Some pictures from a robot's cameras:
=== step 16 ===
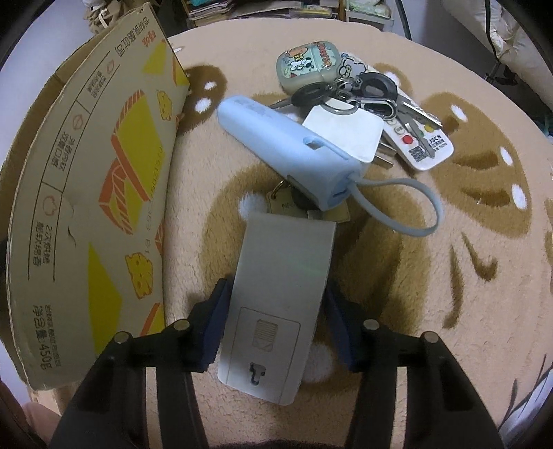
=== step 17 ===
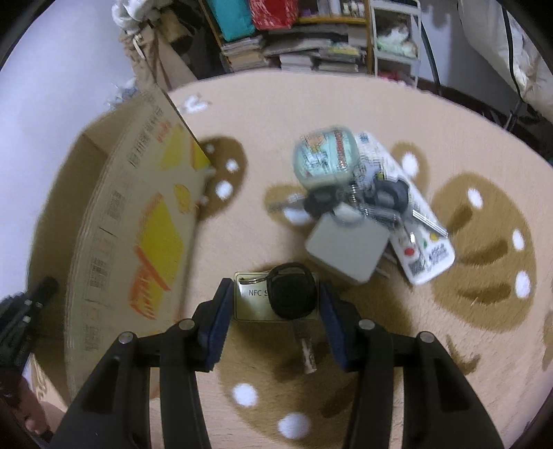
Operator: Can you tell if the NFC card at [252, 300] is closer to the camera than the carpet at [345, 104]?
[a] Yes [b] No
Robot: a
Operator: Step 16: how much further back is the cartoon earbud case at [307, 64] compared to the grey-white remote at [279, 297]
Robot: 2.7 cm
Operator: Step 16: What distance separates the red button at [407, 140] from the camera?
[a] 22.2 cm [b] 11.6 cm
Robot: b
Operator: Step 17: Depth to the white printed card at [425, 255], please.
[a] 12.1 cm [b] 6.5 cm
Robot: a
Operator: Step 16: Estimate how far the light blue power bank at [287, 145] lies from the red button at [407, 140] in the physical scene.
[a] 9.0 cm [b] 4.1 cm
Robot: a
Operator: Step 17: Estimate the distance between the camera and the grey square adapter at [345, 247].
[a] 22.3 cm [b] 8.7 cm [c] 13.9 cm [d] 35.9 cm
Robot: c
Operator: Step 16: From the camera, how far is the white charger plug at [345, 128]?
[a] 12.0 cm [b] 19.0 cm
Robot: a
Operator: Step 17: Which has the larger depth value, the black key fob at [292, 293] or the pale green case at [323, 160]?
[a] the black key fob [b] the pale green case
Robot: b
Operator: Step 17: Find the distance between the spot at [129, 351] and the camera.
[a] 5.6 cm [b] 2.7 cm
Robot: a
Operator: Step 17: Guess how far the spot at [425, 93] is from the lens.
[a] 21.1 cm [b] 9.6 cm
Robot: a
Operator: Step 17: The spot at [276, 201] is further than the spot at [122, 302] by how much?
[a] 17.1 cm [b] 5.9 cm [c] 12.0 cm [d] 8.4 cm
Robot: d
